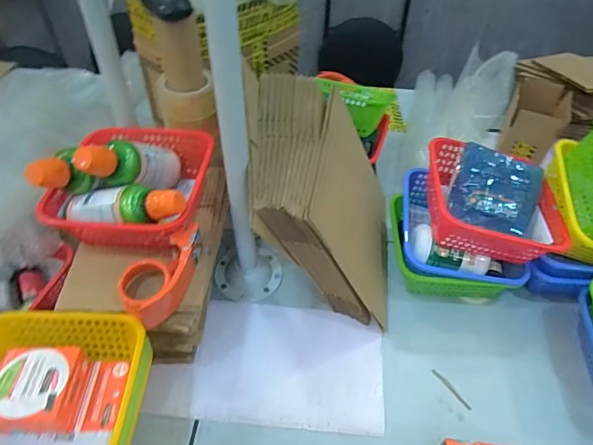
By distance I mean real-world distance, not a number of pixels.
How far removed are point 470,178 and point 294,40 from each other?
532mm

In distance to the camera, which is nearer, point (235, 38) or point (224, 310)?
point (235, 38)

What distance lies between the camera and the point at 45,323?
606mm

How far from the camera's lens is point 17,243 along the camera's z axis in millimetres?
715

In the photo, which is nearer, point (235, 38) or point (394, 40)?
point (235, 38)

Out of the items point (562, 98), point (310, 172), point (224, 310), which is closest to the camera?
point (310, 172)

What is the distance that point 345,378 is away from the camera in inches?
27.86

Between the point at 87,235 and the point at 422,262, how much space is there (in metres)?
0.54

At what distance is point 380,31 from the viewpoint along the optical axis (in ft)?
5.48

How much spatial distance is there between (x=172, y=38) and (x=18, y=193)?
33.7cm

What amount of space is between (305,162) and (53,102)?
26.57 inches

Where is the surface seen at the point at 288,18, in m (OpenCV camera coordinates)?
(-0.017, -0.452, 0.966)

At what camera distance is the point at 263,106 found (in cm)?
73.5

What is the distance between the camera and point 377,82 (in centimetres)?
176.9

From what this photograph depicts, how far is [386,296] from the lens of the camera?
813 mm

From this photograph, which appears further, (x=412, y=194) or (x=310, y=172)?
(x=412, y=194)

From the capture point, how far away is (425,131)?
1.05 meters

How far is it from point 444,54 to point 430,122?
0.84 metres

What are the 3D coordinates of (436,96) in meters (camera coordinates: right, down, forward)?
(0.397, -0.356, 1.234)

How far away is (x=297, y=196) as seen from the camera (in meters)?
0.60

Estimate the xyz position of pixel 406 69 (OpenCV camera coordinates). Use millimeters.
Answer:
(439, -609, 1732)

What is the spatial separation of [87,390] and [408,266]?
0.53 meters

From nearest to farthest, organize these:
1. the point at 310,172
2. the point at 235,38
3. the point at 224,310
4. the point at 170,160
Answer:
the point at 235,38 → the point at 310,172 → the point at 170,160 → the point at 224,310
